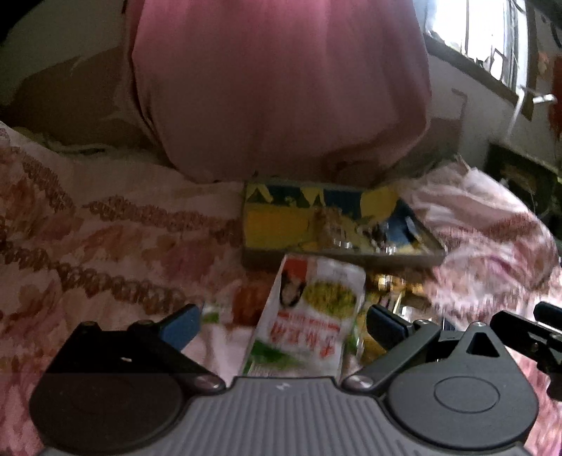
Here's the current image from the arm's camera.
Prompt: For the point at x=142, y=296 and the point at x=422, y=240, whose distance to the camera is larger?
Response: The point at x=422, y=240.

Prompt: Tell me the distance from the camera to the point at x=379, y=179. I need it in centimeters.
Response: 71.8 cm.

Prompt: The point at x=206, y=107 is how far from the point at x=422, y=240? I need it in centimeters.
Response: 59.7 cm.

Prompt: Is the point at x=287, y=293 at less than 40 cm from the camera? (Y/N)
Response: Y.

